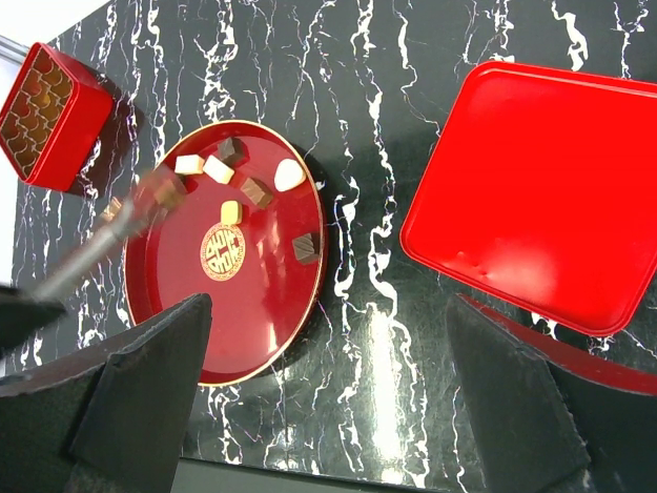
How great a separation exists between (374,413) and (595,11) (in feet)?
1.276

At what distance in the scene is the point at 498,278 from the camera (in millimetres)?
338

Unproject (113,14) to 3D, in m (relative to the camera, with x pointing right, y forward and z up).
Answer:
(-0.357, 0.680, 0.385)

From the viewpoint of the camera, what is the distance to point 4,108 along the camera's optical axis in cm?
70.7

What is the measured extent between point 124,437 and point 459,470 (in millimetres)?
324

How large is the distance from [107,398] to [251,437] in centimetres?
40.1

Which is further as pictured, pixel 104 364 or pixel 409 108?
pixel 409 108

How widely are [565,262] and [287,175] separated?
270mm

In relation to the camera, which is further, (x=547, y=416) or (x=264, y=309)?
(x=264, y=309)

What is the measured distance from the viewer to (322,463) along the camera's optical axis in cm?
39.6

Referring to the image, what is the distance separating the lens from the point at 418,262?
1.219ft

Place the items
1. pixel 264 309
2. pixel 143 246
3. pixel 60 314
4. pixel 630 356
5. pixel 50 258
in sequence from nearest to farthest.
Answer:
1. pixel 630 356
2. pixel 60 314
3. pixel 264 309
4. pixel 143 246
5. pixel 50 258

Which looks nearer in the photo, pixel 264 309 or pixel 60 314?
pixel 60 314

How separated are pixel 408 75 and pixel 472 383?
1.159ft

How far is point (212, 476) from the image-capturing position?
456 millimetres

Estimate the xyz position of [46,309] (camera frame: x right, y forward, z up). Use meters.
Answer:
(-0.229, 0.332, -0.051)

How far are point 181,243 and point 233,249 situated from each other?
0.091 m

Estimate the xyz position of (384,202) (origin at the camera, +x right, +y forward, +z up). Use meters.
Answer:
(0.054, 0.399, 0.043)

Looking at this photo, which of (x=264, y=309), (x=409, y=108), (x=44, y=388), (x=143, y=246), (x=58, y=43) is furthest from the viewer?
(x=58, y=43)

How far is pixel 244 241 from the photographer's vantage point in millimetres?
473

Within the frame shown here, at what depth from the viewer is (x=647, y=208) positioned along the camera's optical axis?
29.4 centimetres

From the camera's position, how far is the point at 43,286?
0.340m

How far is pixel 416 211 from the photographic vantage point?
37.6cm
